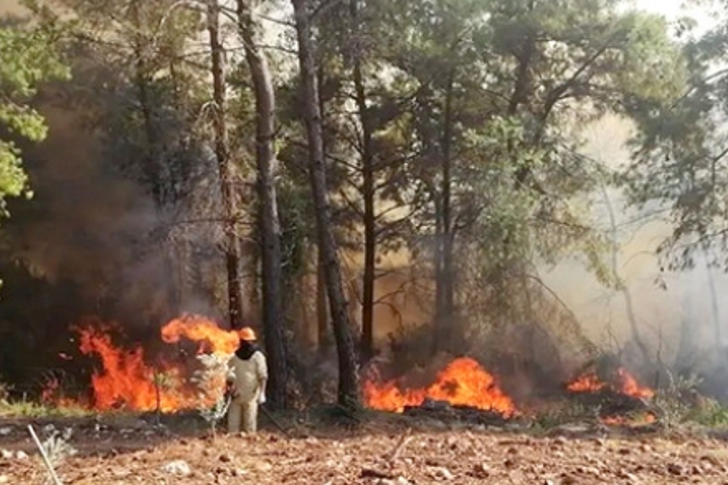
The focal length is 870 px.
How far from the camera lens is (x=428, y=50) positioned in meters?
18.6

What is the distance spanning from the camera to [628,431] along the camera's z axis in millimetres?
9325

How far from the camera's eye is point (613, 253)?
18.9m

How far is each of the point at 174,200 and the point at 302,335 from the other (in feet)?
15.6

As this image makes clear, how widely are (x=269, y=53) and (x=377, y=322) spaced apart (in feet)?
35.0

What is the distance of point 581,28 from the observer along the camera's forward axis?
742 inches

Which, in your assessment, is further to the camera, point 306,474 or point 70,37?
point 70,37

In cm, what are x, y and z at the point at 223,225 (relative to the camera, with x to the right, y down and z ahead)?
(-206, -25, 1294)

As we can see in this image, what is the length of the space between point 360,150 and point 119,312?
704 cm

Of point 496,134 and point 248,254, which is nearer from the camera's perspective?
point 496,134

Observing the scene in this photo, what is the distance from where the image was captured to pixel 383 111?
2069cm

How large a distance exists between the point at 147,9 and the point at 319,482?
860 centimetres

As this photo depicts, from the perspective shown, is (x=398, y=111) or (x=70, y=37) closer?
(x=70, y=37)

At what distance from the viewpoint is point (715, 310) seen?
2344 cm

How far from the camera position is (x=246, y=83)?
17365 millimetres

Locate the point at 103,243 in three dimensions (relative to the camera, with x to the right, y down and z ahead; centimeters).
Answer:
(-637, 2, 2161)

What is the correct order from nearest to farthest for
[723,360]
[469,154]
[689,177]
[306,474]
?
[306,474] → [689,177] → [469,154] → [723,360]

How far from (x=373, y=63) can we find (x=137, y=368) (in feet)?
28.2

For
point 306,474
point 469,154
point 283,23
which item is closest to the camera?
point 306,474

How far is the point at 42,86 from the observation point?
20.9 m

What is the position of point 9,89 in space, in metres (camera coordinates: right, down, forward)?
(-5.26, -2.27, 13.24)

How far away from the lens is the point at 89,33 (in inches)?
484

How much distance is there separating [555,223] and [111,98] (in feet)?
35.1
